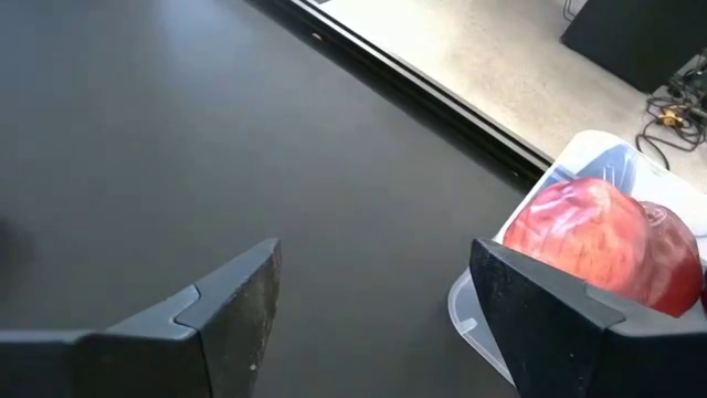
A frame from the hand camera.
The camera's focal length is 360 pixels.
which farther the spot at column 130, row 249 vs the spot at column 605, row 124:
The spot at column 605, row 124.
the spot at column 151, row 240 z-depth:
0.208 metres.
the spot at column 225, row 180 depth from viewpoint:
0.238 metres.
lens-to-spot at column 426, row 62 distance:
1.790 metres.
the spot at column 649, row 171 depth from viewpoint:
0.204 metres.
the spot at column 383, row 353 depth from viewpoint:
0.198 metres.
the spot at column 130, row 249 / the spot at column 383, row 353 distance:
0.154 metres.
